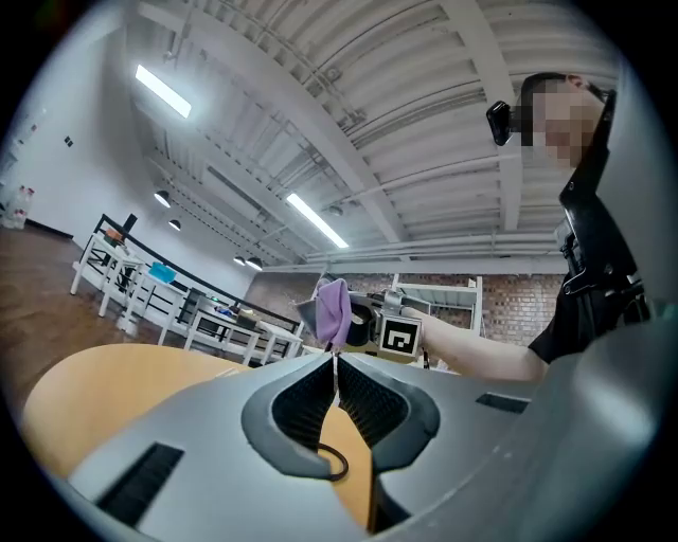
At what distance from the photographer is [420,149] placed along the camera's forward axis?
53.31 inches

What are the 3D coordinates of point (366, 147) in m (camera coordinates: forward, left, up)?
(1.562, -0.336, 1.402)

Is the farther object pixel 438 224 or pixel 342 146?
pixel 438 224

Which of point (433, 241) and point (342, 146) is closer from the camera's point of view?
point (342, 146)

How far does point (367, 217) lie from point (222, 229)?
4.889 metres

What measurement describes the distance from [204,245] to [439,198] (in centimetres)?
647.4

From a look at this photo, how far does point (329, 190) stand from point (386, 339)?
8.162ft

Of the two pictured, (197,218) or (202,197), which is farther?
(197,218)

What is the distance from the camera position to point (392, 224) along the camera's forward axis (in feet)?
7.012

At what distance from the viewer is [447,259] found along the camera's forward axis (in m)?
2.183

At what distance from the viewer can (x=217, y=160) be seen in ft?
6.633

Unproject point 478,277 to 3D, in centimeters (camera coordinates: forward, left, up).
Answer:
(129.5, -141.6, -8.4)

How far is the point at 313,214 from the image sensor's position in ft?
6.674

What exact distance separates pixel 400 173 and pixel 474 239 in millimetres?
1211

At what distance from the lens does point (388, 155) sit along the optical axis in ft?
5.087

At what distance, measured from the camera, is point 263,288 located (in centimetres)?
546.3

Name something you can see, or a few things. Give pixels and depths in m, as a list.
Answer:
- cloth (333, 310): 0.261 m

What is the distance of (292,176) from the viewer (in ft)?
7.435
